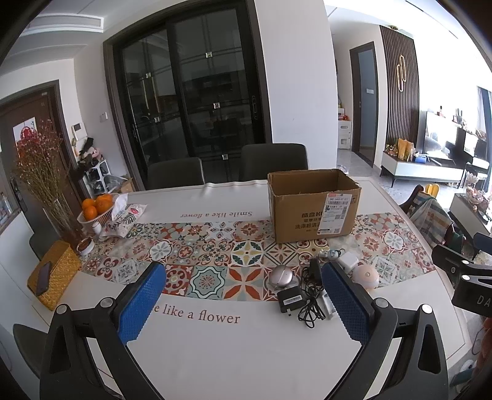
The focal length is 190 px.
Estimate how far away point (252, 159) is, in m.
1.008
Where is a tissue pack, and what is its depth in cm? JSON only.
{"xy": [122, 217], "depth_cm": 63.7}
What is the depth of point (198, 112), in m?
1.553
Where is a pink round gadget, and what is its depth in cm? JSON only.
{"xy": [365, 275], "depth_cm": 34.2}
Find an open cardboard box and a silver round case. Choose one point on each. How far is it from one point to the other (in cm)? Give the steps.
Open cardboard box: at (312, 204), depth: about 44.3 cm
Silver round case: at (279, 276), depth: about 39.6 cm
Gap across the image: about 18.3 cm
Depth gap = 44.3 - 39.6 = 4.7 cm
Distance = sqrt(gap across the image^2 + depth gap^2) = sqrt(18.3^2 + 4.7^2) = 18.9 cm
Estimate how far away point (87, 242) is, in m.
0.576
